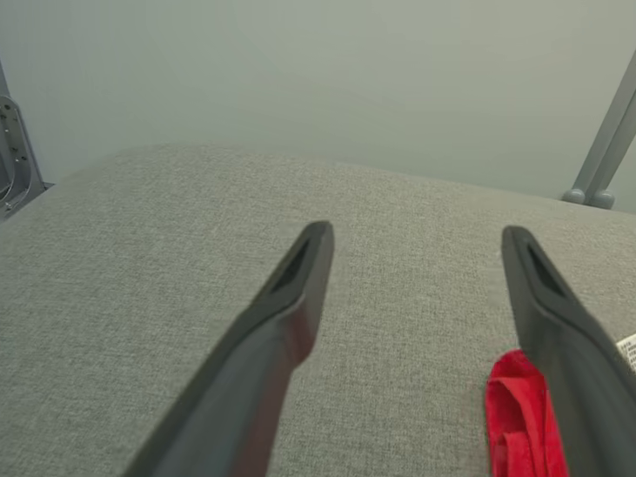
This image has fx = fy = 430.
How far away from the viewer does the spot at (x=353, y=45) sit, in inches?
approx. 22.3 inches
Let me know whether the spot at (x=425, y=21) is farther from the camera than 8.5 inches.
yes
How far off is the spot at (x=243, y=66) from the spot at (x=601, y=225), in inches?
approx. 19.7 inches
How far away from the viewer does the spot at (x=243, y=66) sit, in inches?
approx. 24.1 inches
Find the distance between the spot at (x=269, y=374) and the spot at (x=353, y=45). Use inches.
approx. 22.4 inches
